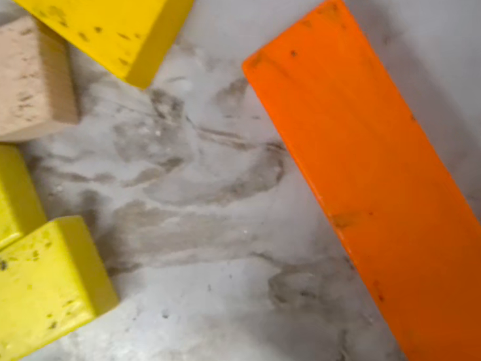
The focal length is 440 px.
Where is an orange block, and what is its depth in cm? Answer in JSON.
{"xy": [428, 262], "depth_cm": 10.1}
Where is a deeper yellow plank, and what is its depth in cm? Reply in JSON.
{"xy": [114, 3], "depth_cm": 12.0}
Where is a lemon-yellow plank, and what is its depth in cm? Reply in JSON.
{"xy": [40, 287], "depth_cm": 12.8}
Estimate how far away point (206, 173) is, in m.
0.129
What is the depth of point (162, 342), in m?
0.134
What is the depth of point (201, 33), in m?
0.129
